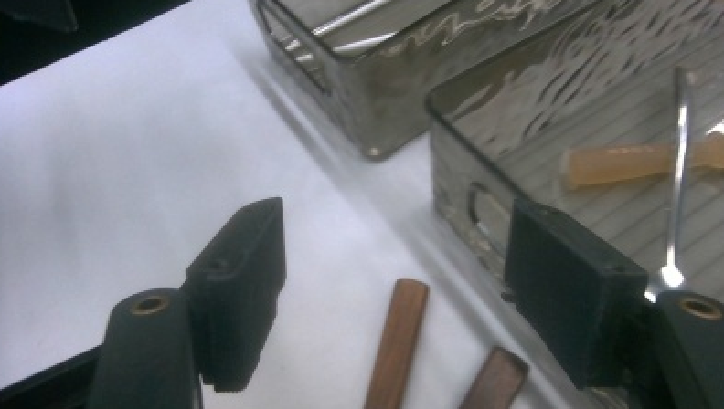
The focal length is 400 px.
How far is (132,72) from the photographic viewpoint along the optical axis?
1.064 ft

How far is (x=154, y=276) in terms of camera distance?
8.65 inches

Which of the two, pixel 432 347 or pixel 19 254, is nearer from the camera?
pixel 432 347

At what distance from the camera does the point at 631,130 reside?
0.717ft

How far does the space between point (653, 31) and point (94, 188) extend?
0.35 metres

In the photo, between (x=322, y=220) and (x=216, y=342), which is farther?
(x=322, y=220)

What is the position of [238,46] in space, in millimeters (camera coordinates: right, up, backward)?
(-101, 129, -321)

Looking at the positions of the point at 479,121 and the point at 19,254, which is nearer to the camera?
the point at 479,121

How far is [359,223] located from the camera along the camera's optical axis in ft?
0.71

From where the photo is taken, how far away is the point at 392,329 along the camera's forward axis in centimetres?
17.4

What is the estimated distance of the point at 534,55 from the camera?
0.17 m

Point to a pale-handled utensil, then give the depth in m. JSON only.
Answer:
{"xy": [613, 163], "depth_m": 0.195}

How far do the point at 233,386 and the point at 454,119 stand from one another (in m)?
0.14

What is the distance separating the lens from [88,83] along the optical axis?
326 mm

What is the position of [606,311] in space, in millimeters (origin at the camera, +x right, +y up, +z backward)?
(42, -18, -68)

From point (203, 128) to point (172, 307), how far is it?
0.24 meters

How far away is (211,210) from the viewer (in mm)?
238

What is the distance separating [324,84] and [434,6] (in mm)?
147
